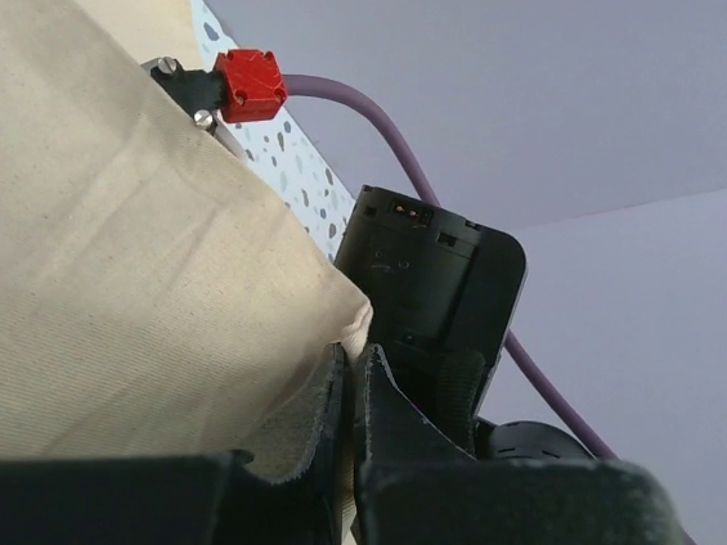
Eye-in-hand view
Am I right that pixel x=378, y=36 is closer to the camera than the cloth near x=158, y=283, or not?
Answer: no
